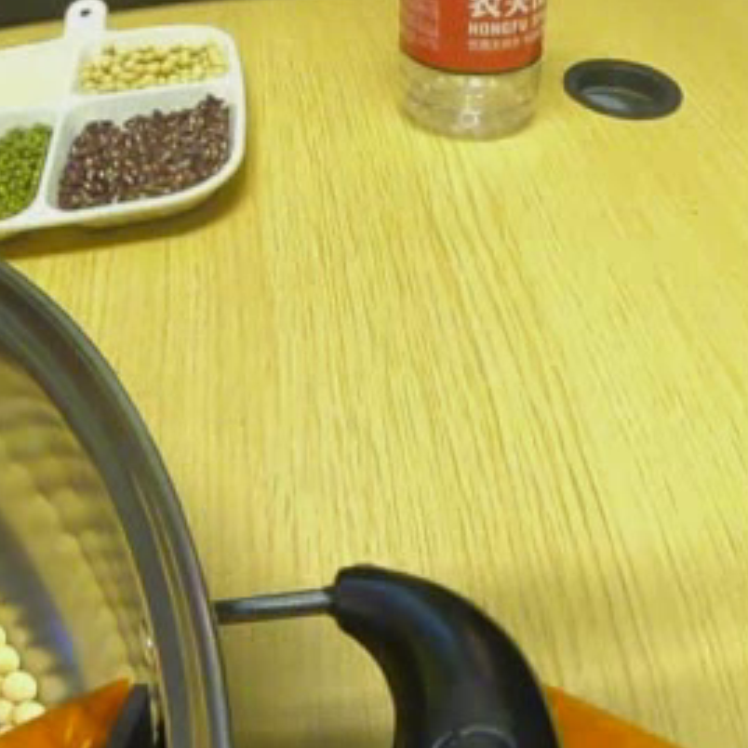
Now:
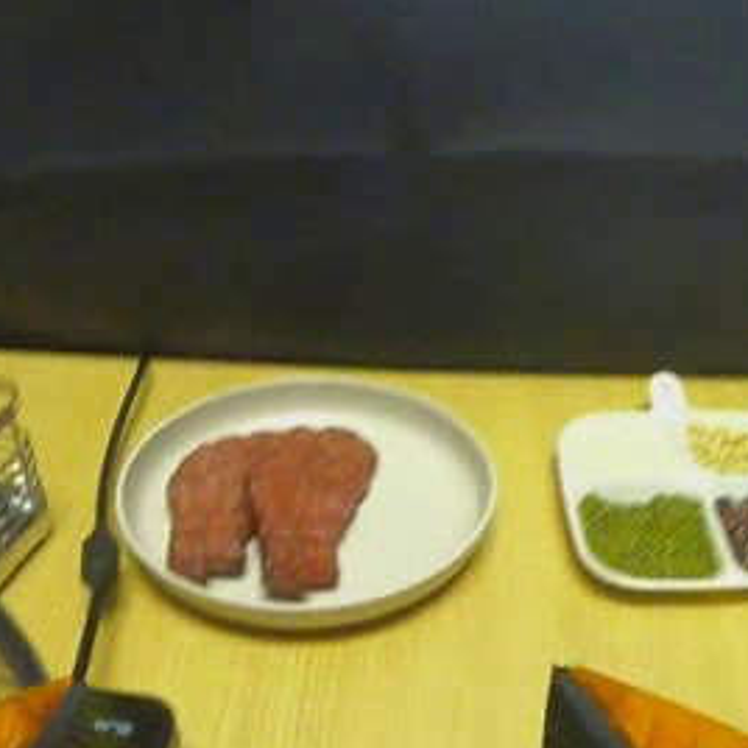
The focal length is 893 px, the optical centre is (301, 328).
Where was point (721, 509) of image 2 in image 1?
[84, 134]
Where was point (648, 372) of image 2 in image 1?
[76, 3]
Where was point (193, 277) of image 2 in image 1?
out of view
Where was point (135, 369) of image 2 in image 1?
out of view
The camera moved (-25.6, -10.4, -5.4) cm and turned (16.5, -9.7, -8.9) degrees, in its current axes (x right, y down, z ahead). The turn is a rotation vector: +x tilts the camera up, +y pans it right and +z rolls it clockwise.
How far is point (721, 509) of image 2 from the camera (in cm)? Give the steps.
In image 1: (84, 134)
Lens distortion: too large to triangulate
Estimated depth ≈ 45.0 cm
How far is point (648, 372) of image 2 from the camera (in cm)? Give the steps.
In image 1: (76, 3)
Lens distortion: too large to triangulate
Estimated depth ≈ 60.1 cm
